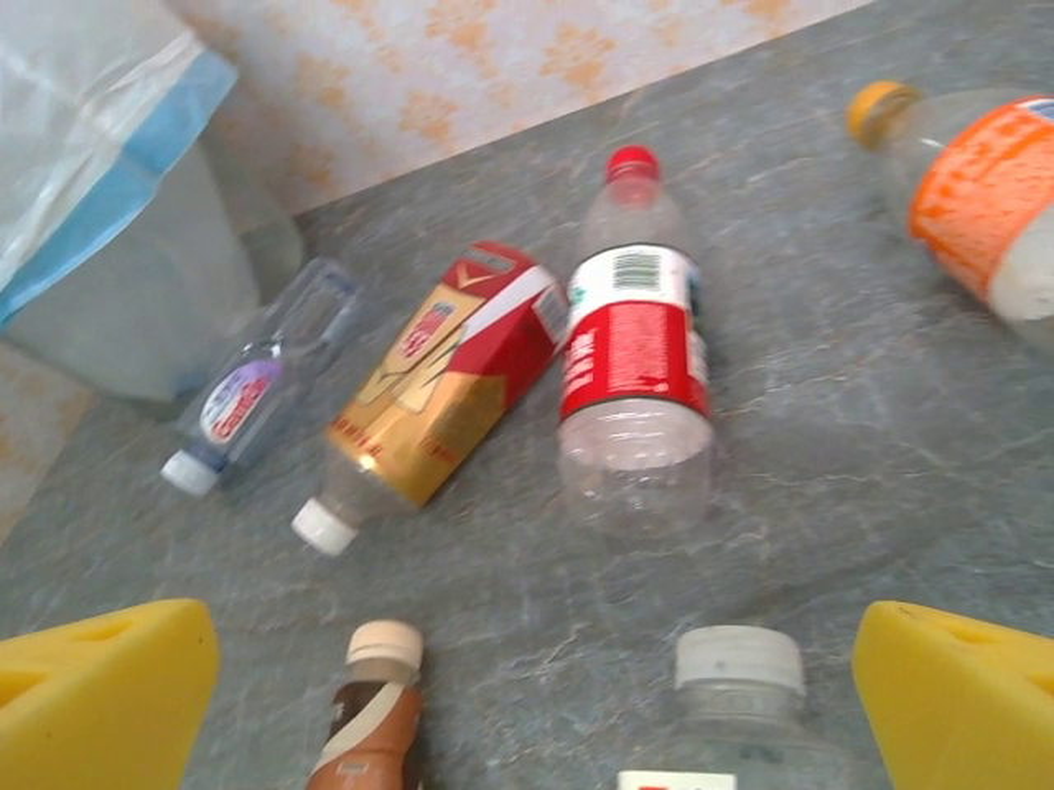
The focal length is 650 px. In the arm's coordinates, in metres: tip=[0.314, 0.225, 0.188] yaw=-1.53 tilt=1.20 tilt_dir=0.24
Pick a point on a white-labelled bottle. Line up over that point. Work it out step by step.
White-labelled bottle: pixel (634, 423)
Going straight down, the gripper lands at: (742, 768)
Offset right in the image: about -0.015 m
Offset up in the image: about 0.120 m
Image right, in the arm's axes = (cos(yaw), sin(yaw)) = (cos(-1.53), sin(-1.53)) = (0.041, -0.999)
Image up, in the arm's axes = (-sin(yaw), cos(yaw)) = (0.999, 0.041)
Move = offset right * image right + offset up * image up = -0.015 * (0.041, -0.999) + 0.120 * (0.999, 0.041) = (0.119, 0.020) m
Goal = tip + move = (0.314, 0.225) + (0.119, 0.020) = (0.433, 0.245) m
Distance to move = sqrt(0.119^2 + 0.020^2) = 0.121 m
Lined up already (within 0.02 m)? 0.121 >= 0.02, so no
